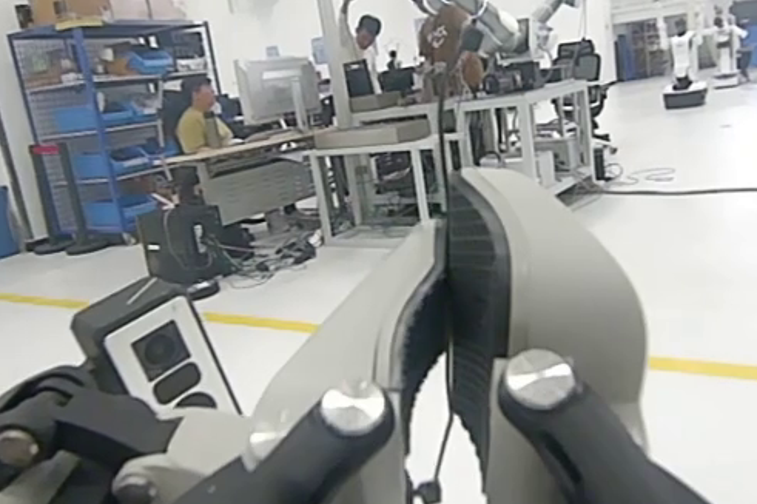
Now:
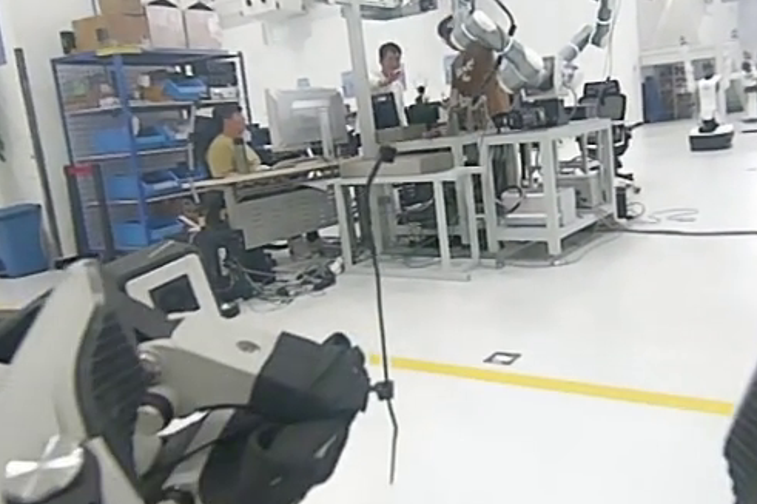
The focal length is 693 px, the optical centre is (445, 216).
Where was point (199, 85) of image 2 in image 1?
[165, 57]
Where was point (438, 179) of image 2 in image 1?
[415, 147]
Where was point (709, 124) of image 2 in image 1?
[683, 81]
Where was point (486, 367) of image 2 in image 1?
hidden
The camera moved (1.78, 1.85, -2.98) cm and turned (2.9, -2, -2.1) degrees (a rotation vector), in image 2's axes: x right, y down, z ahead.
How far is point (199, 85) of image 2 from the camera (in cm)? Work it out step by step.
Match in image 1: (165, 57)
Lens distortion: small
Without the rotation = (165, 57) rotated by (-2.9, 2, 2.1) degrees = (201, 86)
Parallax in x = 201 - 199 = 2 px, too small to triangulate
Depth by eye: about 511.3 cm
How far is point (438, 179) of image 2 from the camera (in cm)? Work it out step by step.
Match in image 1: (415, 147)
Lens distortion: small
Without the rotation = (415, 147) rotated by (-2.9, 2, 2.1) degrees = (441, 182)
Parallax in x = 441 - 438 = 3 px, too small to triangulate
Depth by eye: about 396.6 cm
